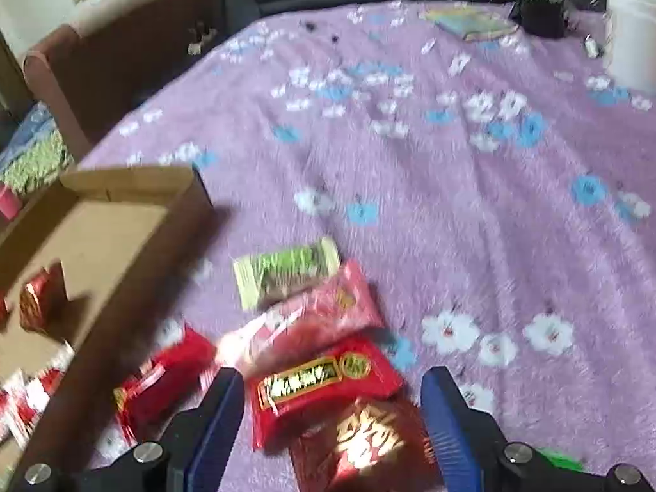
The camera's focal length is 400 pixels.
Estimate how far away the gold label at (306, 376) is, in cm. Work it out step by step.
True size: about 3.6 cm
Edge pixels: (259, 396), (337, 364)
Apparent size = sqrt((337 - 259)^2 + (396 - 364)^2) = 84 px
Depth = focal length * true size / apparent size = 400 * 3.6 / 84 = 17.1 cm
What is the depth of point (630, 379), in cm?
13.7
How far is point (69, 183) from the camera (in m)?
0.323
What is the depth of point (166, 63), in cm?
130.7
